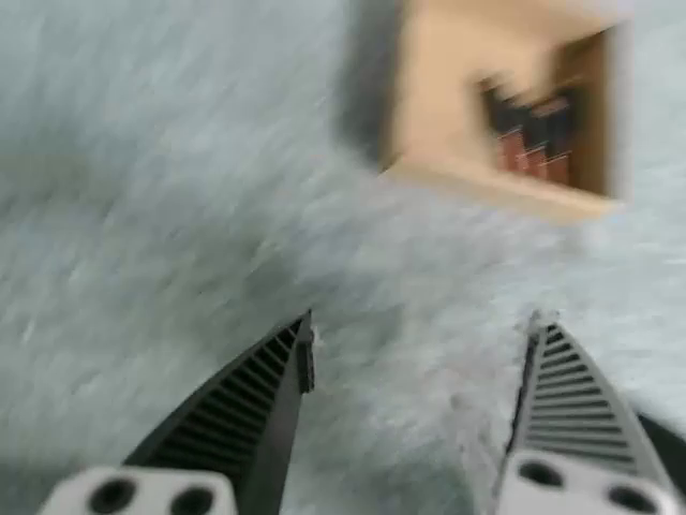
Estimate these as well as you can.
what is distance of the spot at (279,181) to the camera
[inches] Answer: 13.0
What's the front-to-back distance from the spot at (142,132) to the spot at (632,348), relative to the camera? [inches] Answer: 2.1
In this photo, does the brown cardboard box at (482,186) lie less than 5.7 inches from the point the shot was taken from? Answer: no
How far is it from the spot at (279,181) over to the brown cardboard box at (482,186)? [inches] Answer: 5.4
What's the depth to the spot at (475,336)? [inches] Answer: 13.5
